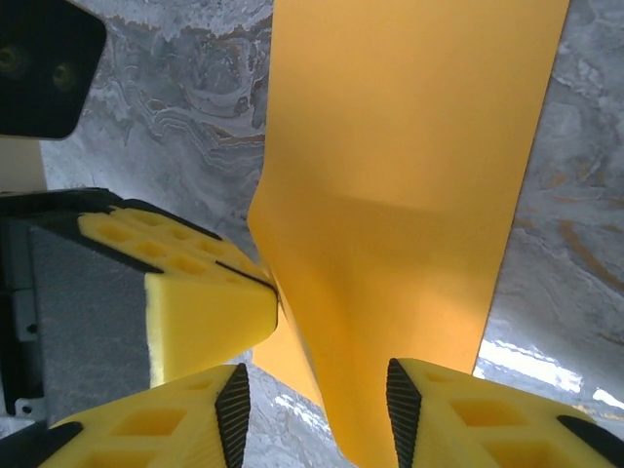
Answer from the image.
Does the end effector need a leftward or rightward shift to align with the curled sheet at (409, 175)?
right
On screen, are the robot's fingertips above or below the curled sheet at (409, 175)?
below
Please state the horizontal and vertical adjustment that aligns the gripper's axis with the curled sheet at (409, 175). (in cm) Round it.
right: 3cm, then up: 4cm
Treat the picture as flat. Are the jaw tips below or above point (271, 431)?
above
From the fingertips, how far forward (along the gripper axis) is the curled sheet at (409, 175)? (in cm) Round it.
5cm
